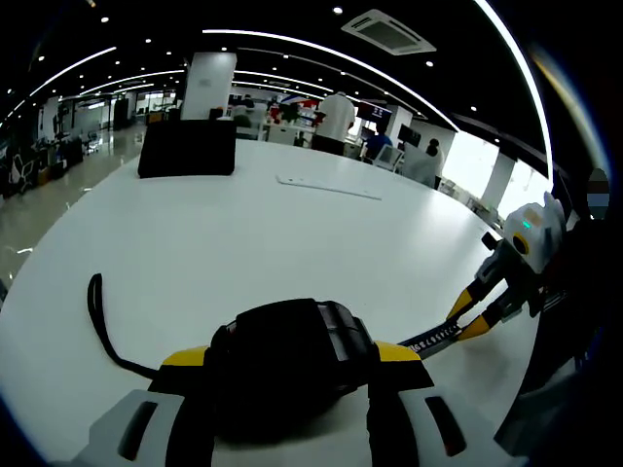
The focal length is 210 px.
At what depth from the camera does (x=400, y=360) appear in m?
0.075

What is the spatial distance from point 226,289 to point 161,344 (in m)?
0.082

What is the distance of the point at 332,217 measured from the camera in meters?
0.354

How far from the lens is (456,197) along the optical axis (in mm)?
4224

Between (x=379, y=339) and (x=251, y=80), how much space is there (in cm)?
719.0

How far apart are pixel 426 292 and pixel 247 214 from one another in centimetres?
28.4

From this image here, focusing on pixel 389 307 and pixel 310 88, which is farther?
pixel 310 88

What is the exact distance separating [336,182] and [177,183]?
1.286ft

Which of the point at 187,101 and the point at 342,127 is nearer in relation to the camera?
the point at 342,127

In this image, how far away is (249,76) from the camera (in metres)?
4.687

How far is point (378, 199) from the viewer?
517mm

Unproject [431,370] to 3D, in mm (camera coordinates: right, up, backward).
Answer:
(131, -126, -145)

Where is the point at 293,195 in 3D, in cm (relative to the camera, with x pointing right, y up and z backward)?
(-1.4, 9.5, -39.4)

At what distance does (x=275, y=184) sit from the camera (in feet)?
1.376

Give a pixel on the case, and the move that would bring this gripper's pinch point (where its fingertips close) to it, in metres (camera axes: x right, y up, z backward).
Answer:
(293, 355), offset (-0.006, 0.019, 0.050)

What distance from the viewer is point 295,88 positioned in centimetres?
514.1

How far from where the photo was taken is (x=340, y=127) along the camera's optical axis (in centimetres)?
253.5

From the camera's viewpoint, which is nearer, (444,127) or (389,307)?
(389,307)
